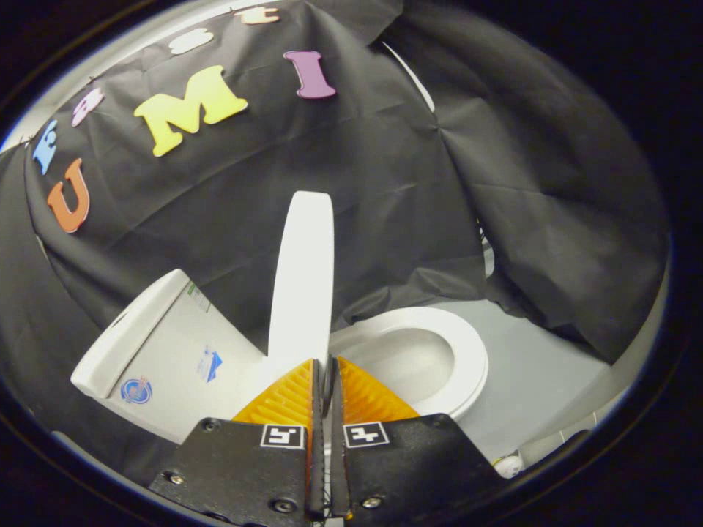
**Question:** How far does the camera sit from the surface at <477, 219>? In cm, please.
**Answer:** 96.1 cm.

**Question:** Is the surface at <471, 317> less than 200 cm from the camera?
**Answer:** Yes.

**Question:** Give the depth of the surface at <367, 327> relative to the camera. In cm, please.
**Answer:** 49.6 cm.

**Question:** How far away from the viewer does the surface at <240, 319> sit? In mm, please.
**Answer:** 1033 mm.

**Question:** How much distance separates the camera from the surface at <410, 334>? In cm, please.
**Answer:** 47.5 cm.

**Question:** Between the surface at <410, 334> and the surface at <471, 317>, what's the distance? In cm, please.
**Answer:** 63.8 cm.

